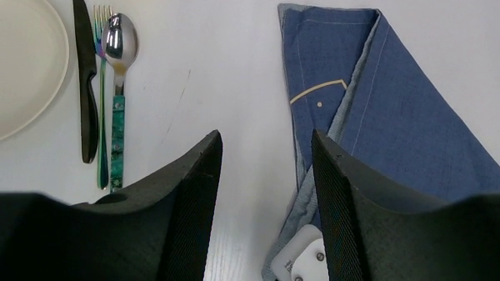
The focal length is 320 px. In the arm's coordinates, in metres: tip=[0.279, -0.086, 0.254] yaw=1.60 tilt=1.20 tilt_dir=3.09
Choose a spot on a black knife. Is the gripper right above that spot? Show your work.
Black knife: pixel (82, 21)
Going straight down, the gripper lands at: (223, 172)
Error right in the image ≈ -0.176 m
Error up in the image ≈ 0.176 m
Image right, in the arm's axes = (cos(yaw), sin(yaw)) = (cos(1.60), sin(1.60)) = (-0.029, 1.000)
Image up, in the arm's axes = (-sin(yaw), cos(yaw)) = (-1.000, -0.029)
Move = error right · image right + error up · image up = -0.176 · (-0.029, 1.000) + 0.176 · (-1.000, -0.029) = (-0.171, -0.181) m
Target = tip + move = (0.279, -0.086) + (-0.171, -0.181) = (0.108, -0.267) m
Distance to move = √((-0.171)² + (-0.181)²) = 0.249 m
Lined up (within 0.02 m)? 0.249 ≥ 0.02, so no
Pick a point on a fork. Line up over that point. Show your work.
Fork: pixel (101, 12)
Going straight down, the gripper lands at: (223, 172)
Error right in the image ≈ -0.156 m
Error up in the image ≈ 0.193 m
Image right, in the arm's axes = (cos(yaw), sin(yaw)) = (cos(1.60), sin(1.60)) = (-0.029, 1.000)
Image up, in the arm's axes = (-sin(yaw), cos(yaw)) = (-1.000, -0.029)
Move = error right · image right + error up · image up = -0.156 · (-0.029, 1.000) + 0.193 · (-1.000, -0.029) = (-0.188, -0.162) m
Target = tip + move = (0.279, -0.086) + (-0.188, -0.162) = (0.091, -0.248) m
Distance to move = √((-0.188)² + (-0.162)²) = 0.248 m
Lined up before moving (within 0.02 m)? 0.248 ≥ 0.02, so no
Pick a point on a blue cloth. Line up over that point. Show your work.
Blue cloth: pixel (358, 87)
Going straight down, the gripper lands at: (223, 172)
Error right in the image ≈ 0.178 m
Error up in the image ≈ 0.112 m
Image right, in the arm's axes = (cos(yaw), sin(yaw)) = (cos(1.60), sin(1.60)) = (-0.029, 1.000)
Image up, in the arm's axes = (-sin(yaw), cos(yaw)) = (-1.000, -0.029)
Move = error right · image right + error up · image up = 0.178 · (-0.029, 1.000) + 0.112 · (-1.000, -0.029) = (-0.117, 0.175) m
Target = tip + move = (0.279, -0.086) + (-0.117, 0.175) = (0.162, 0.089) m
Distance to move = √((-0.117)² + 0.175²) = 0.211 m
Lined up before moving (within 0.02 m)? 0.211 ≥ 0.02, so no
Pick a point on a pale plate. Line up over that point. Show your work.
Pale plate: pixel (34, 41)
Going straight down, the gripper lands at: (223, 172)
Error right in the image ≈ -0.222 m
Error up in the image ≈ 0.146 m
Image right, in the arm's axes = (cos(yaw), sin(yaw)) = (cos(1.60), sin(1.60)) = (-0.029, 1.000)
Image up, in the arm's axes = (-sin(yaw), cos(yaw)) = (-1.000, -0.029)
Move = error right · image right + error up · image up = -0.222 · (-0.029, 1.000) + 0.146 · (-1.000, -0.029) = (-0.140, -0.226) m
Target = tip + move = (0.279, -0.086) + (-0.140, -0.226) = (0.139, -0.312) m
Distance to move = √((-0.140)² + (-0.226)²) = 0.266 m
Lined up before moving (within 0.02 m)? 0.266 ≥ 0.02, so no
